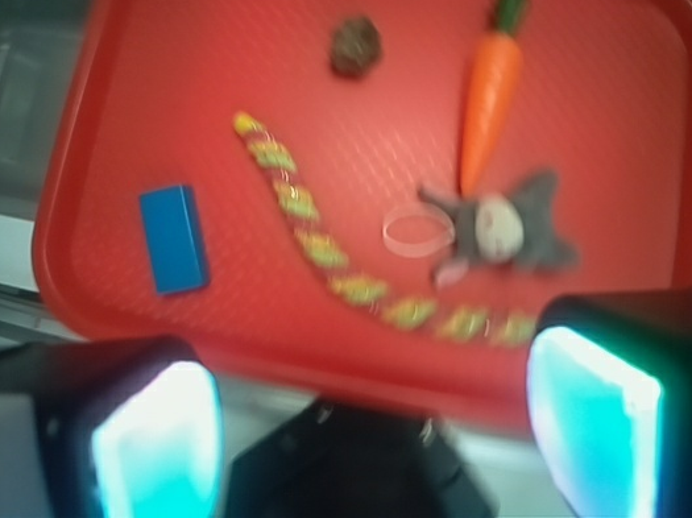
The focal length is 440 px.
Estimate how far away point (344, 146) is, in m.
0.276
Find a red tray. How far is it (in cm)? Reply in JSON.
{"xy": [202, 3], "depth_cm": 28.3}
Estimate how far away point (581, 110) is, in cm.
28.2
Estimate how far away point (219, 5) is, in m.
0.284
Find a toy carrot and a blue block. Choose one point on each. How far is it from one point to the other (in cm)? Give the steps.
Toy carrot: at (488, 92), depth ≈ 26.7 cm
Blue block: at (173, 237), depth ≈ 25.9 cm
Gap across the image ≈ 21.1 cm
Depth gap = 26.7 - 25.9 = 0.8 cm
Total distance = √(gap across the image² + depth gap²) = √(21.1² + 0.8²) = 21.1 cm
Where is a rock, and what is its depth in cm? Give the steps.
Pixel: (355, 45)
Edge pixels: (355, 17), (355, 77)
Size in pixels = 77 - 17 = 60 px
Physical size ≈ 3.8 cm
Depth = focal length · physical size / size in pixels = 440 · 3.8 / 60 = 27.9 cm
